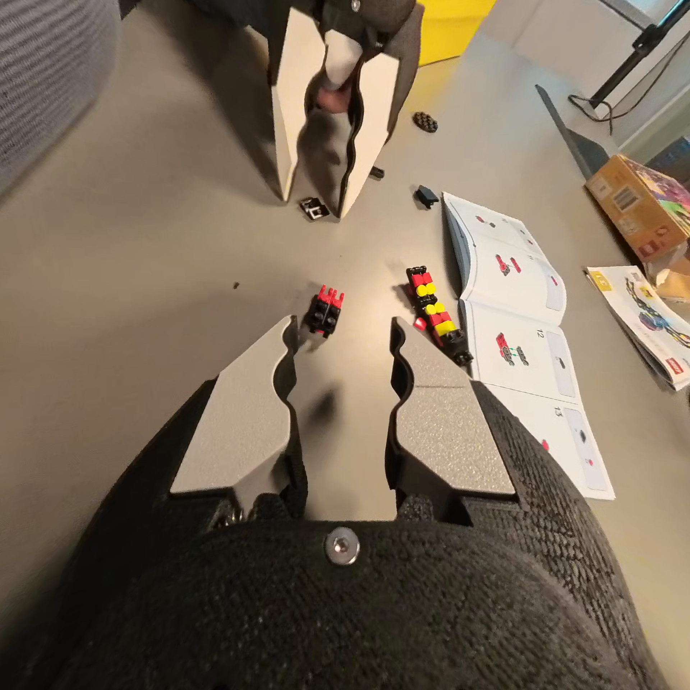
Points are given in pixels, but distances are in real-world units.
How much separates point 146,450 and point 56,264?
13.7cm

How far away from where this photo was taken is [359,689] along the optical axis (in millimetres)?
37

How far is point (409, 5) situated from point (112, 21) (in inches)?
7.40

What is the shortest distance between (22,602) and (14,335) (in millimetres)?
102

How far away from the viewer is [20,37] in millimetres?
120

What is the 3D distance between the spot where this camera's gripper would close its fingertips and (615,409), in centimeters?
24.4

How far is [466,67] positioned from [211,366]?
2.093 ft

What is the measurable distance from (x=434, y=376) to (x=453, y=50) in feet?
2.00

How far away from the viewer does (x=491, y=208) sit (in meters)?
0.31

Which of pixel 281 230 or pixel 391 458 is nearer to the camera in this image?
pixel 391 458

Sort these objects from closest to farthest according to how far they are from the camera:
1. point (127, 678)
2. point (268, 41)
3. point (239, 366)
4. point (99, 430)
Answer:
point (127, 678)
point (239, 366)
point (99, 430)
point (268, 41)

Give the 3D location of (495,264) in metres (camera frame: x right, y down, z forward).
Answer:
(0.122, -0.065, 0.235)

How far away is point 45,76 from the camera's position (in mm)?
138

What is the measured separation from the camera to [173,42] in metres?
0.25

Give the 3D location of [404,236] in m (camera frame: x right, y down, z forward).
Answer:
(0.050, -0.091, 0.243)

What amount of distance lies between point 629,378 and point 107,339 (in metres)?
0.39

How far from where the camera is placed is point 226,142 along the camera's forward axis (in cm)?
22.2

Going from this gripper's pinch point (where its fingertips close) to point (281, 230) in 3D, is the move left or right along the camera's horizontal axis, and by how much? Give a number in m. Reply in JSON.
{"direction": "left", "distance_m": 0.044}

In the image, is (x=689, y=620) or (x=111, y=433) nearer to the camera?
(x=111, y=433)

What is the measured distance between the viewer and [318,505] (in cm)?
13.7

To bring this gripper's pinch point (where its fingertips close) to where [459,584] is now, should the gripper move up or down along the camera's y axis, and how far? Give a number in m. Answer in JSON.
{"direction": "down", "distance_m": 0.051}

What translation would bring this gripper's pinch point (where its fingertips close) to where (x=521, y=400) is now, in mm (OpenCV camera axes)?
(125, 53, 51)

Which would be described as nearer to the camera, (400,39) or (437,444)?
(437,444)

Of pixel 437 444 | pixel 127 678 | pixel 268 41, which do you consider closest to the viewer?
pixel 127 678

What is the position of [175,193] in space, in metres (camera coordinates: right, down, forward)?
(-0.109, -0.098, 0.186)

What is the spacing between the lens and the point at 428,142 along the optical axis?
32.7 cm

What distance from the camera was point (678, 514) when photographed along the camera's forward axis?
208 millimetres
